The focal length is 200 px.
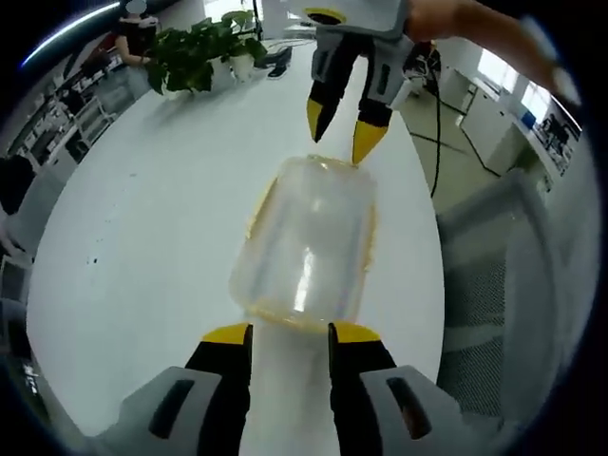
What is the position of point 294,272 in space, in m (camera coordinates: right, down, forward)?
(-0.007, 0.049, 0.228)

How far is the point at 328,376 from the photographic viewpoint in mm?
171

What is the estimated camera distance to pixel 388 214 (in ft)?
0.86

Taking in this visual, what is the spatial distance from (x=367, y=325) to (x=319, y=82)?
0.853 feet

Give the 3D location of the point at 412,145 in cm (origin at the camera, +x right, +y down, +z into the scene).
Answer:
(23.2, -17.2, 34.0)

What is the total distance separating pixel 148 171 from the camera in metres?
0.33

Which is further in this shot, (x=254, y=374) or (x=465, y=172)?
(x=465, y=172)

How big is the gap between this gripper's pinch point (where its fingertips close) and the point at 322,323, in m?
0.10

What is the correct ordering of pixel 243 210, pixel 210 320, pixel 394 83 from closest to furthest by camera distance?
pixel 394 83
pixel 210 320
pixel 243 210

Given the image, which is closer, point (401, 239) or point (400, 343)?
point (400, 343)

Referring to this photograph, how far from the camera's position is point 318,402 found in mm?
156

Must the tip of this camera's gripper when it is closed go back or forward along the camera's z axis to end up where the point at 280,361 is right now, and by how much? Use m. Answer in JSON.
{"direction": "forward", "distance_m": 0.056}

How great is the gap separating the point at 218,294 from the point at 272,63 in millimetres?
798

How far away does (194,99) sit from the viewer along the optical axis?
48.2 cm

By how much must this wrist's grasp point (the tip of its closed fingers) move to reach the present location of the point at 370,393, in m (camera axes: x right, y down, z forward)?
(0.025, 0.001, -0.079)

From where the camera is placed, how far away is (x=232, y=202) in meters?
0.28

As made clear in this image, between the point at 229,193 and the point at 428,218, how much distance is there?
0.997 ft

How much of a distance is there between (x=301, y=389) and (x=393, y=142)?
0.43 meters

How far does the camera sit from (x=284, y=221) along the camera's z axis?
0.26 m

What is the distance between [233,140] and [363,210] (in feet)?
0.90

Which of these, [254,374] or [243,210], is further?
[243,210]

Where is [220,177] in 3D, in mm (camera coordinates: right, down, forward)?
(-128, -85, 302)

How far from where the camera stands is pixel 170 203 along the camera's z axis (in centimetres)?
28.1

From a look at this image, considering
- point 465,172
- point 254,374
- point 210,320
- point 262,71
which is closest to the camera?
point 254,374

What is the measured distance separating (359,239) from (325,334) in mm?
122

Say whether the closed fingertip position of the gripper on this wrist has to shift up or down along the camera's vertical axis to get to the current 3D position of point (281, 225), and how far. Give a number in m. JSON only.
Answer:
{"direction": "up", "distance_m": 0.056}

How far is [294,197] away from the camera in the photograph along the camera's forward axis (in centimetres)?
27.8
